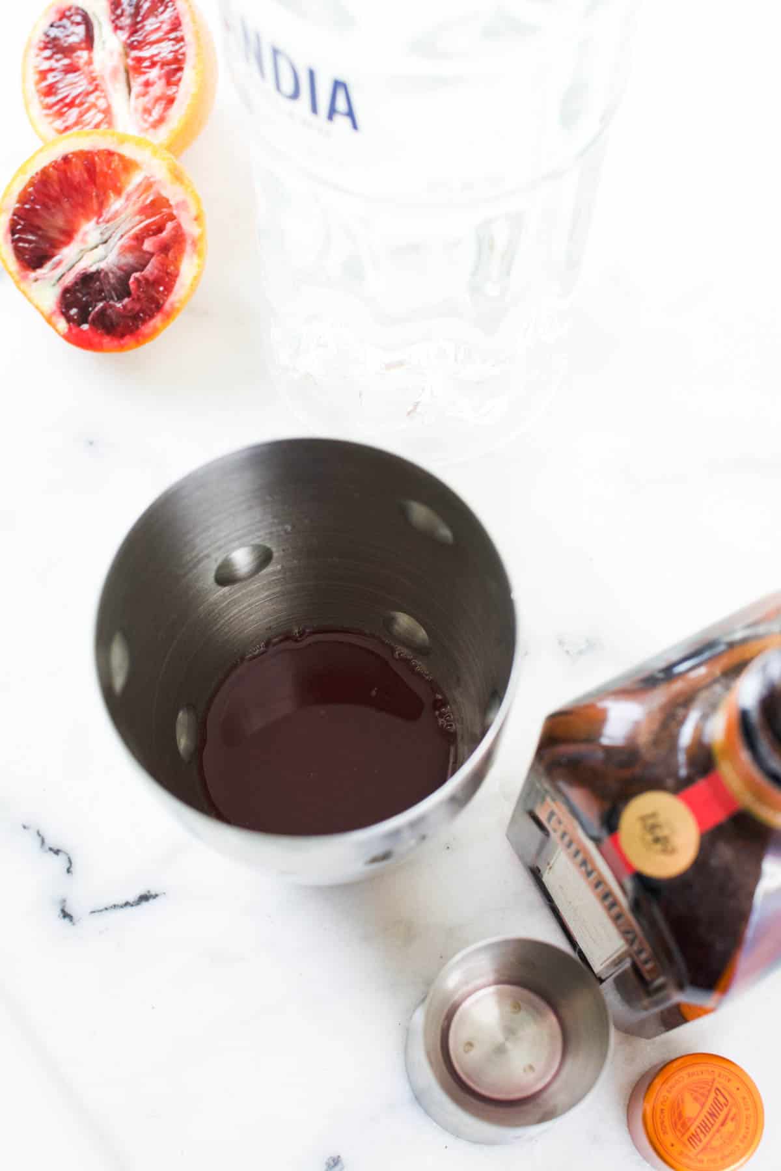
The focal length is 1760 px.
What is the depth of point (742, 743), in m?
0.36
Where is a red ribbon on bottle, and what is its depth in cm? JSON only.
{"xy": [703, 809], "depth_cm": 37.1}
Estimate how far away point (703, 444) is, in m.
0.52
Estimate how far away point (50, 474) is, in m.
0.51
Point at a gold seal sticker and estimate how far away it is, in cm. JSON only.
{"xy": [658, 834], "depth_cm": 37.6}
